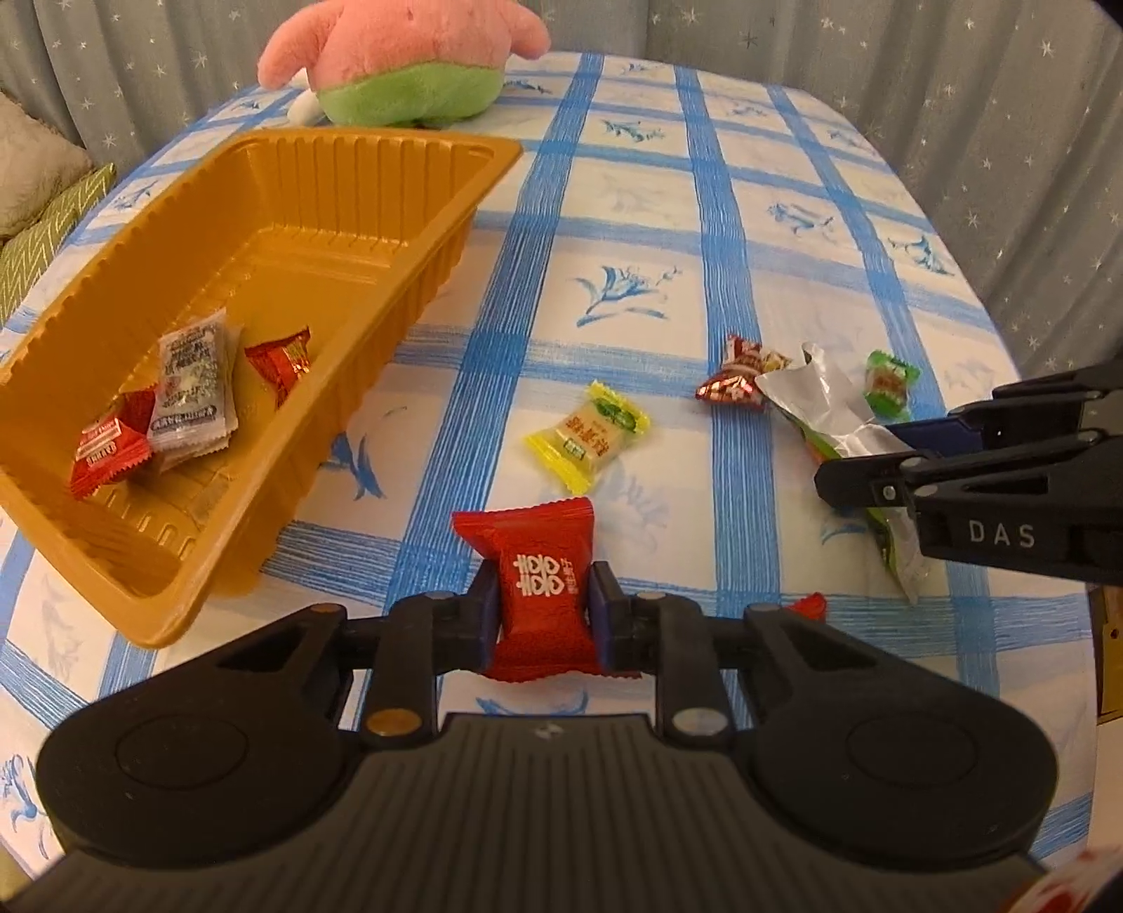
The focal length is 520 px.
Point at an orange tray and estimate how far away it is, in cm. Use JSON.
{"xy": [394, 140], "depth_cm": 24.6}
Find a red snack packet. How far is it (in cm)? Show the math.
Position in the image: (527, 539)
Endpoints: (521, 508), (543, 678)
Apparent size = sqrt((543 - 521)^2 + (678 - 508)^2) = 171 px
True size ≈ 5.1 cm
Distance = focal length * true size / apparent size = 520 * 5.1 / 171 = 15.5 cm
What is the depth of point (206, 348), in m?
0.210
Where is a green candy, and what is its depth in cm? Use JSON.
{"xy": [889, 378], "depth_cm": 21.9}
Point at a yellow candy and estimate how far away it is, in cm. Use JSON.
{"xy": [589, 434], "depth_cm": 20.1}
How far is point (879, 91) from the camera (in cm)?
51.4
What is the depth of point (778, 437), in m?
0.216
